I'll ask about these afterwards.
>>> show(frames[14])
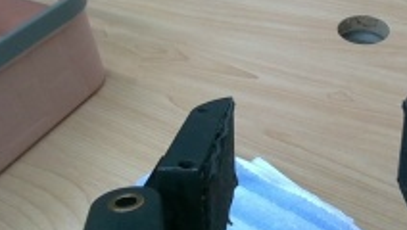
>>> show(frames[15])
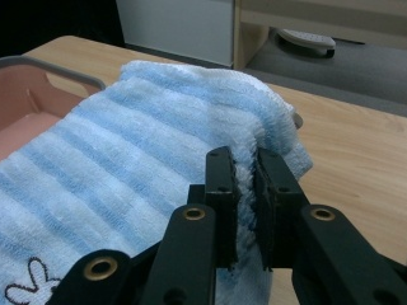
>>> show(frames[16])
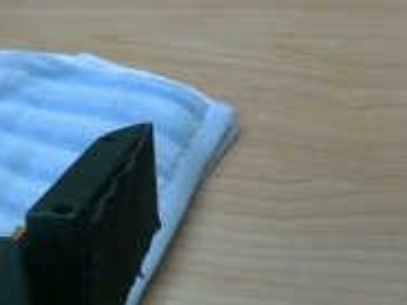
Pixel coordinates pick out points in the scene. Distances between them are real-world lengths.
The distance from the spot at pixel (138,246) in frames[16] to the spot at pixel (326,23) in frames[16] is 23.1cm.
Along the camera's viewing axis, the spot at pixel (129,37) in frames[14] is 43.2cm out.
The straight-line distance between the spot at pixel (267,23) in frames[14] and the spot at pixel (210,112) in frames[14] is 33.4cm.
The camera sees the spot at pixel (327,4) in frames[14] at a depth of 41.9cm.
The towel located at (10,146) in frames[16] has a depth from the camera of 23.6cm.
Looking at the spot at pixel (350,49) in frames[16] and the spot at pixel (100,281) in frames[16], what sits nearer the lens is the spot at pixel (100,281) in frames[16].
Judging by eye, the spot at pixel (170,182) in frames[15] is 10.6cm from the camera.
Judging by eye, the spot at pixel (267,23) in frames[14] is 41.0cm from the camera.
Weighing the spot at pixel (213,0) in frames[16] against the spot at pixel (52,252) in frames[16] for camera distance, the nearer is the spot at pixel (52,252) in frames[16].
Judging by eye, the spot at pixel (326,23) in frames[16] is 28.2cm from the camera.
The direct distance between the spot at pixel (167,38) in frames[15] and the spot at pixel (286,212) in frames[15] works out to 168.9cm.
